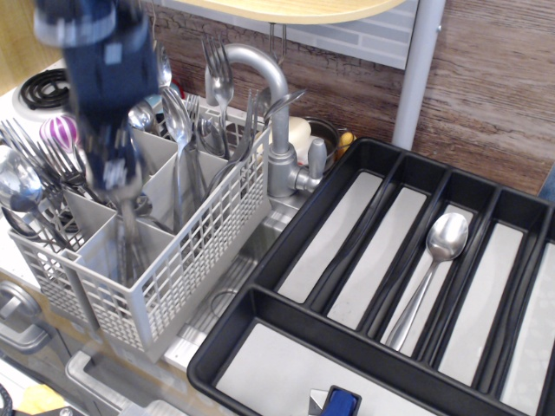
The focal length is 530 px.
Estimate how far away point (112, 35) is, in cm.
27.1
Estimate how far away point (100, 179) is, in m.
0.33
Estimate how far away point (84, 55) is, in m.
0.27
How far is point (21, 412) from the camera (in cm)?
26.1
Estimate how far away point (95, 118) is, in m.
0.28
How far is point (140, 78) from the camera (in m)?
0.29
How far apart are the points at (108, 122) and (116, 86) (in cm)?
2.4
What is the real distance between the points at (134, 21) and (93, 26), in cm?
2.1
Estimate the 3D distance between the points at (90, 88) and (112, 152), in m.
0.04
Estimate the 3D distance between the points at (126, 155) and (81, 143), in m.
0.03
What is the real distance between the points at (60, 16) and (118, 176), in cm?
8.5
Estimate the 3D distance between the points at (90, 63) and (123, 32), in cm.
2.4
